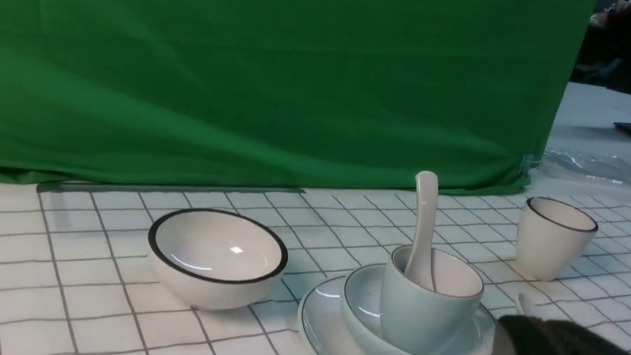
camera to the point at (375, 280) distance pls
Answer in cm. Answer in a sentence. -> The point at (375, 280) lies at roughly 53.7 centimetres from the camera.
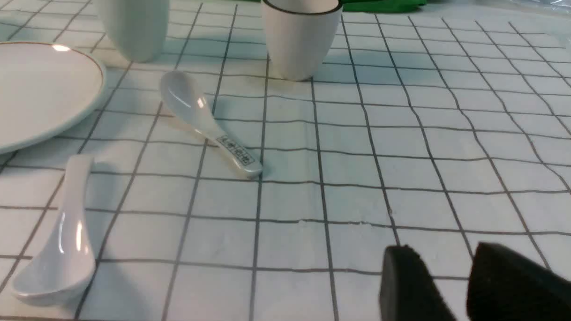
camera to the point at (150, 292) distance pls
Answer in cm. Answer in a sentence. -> The point at (150, 292) lies at roughly 24.5 centimetres from the camera.
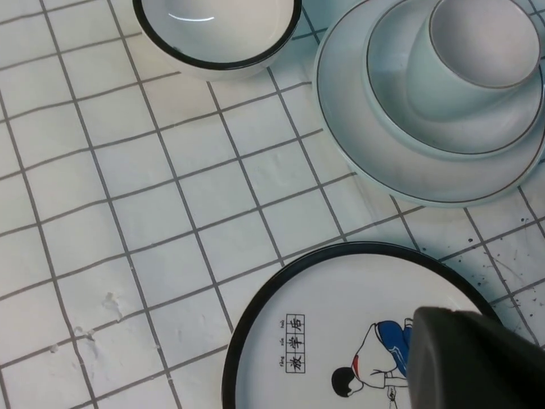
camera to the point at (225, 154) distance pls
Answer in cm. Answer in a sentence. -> The point at (225, 154) lies at roughly 37.0 centimetres from the camera.
